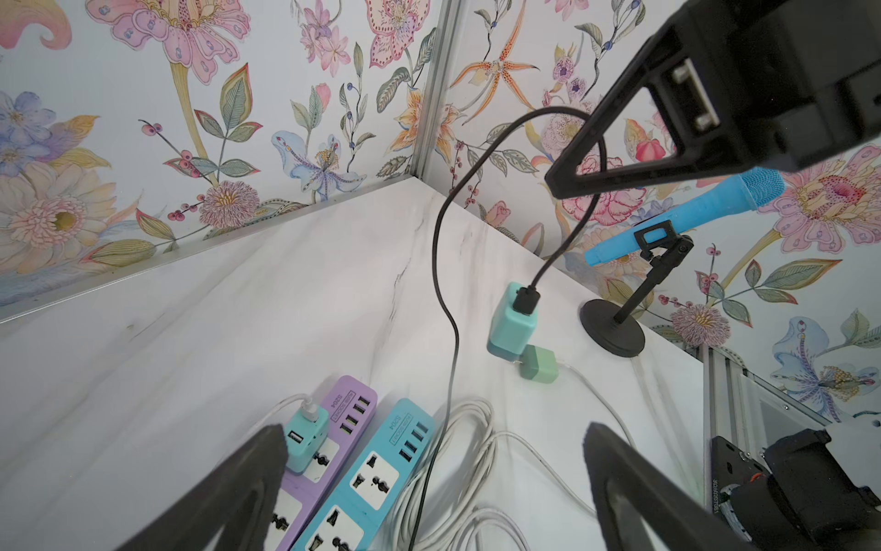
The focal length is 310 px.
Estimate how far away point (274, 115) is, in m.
0.482
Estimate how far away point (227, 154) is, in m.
0.458
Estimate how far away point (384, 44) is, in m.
0.576
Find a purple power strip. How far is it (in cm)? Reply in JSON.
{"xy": [350, 400], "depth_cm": 32.5}
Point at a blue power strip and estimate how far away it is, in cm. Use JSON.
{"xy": [344, 526], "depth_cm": 25.0}
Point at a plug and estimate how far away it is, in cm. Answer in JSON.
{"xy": [304, 431], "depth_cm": 25.4}
